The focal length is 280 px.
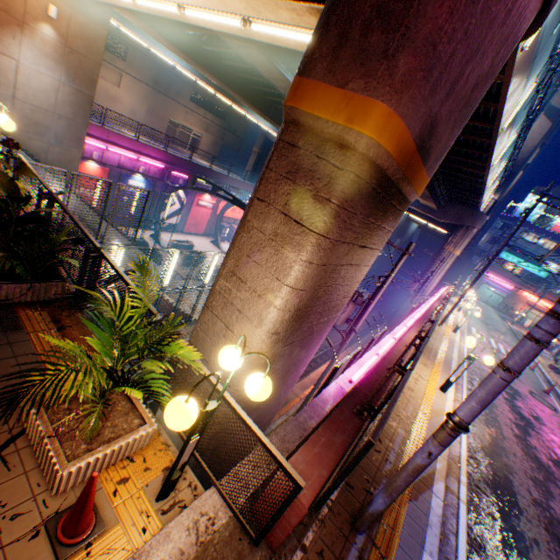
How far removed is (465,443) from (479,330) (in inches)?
845

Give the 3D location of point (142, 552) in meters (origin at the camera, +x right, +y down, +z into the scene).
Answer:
(-1.38, 2.73, 2.80)

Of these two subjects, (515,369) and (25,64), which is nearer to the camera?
(515,369)

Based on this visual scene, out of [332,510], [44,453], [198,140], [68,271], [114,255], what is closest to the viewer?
[44,453]

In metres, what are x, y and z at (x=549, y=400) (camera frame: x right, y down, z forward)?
(15.31, 6.85, 15.94)

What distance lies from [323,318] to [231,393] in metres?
2.17

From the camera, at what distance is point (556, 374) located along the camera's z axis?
74.1 feet

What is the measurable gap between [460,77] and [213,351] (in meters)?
5.14

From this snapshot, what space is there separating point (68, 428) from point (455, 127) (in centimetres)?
680

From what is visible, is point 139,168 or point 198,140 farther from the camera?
point 198,140

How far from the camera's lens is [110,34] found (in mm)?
32219

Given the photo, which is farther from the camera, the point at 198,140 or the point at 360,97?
the point at 198,140

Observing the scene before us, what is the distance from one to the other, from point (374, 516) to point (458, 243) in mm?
31398

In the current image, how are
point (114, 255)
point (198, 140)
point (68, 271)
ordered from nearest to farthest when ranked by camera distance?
point (68, 271), point (114, 255), point (198, 140)

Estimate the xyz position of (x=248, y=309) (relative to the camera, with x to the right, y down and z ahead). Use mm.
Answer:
(-473, 434, 4148)

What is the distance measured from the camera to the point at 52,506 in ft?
9.35

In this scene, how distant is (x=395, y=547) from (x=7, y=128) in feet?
38.3

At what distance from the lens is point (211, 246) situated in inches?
1182

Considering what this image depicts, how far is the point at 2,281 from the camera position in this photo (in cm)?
450

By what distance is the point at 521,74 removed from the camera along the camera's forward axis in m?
9.06

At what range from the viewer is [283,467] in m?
3.01

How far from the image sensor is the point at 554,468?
30.2ft

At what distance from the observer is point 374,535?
4.29 m
